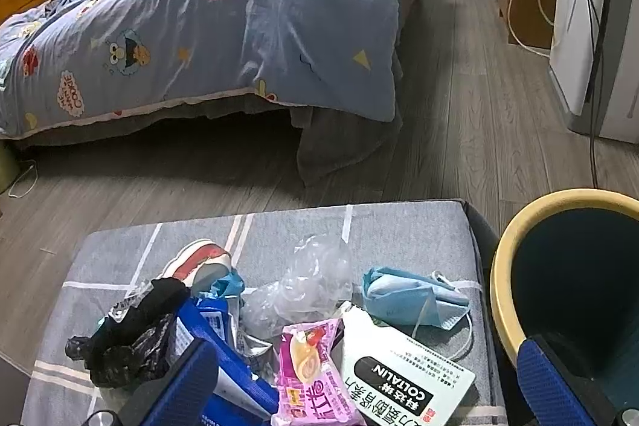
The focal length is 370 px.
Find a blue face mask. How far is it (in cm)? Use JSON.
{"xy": [397, 296], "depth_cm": 28.5}
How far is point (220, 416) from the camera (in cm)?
24.7
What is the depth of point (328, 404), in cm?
22.7
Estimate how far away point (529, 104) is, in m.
0.959
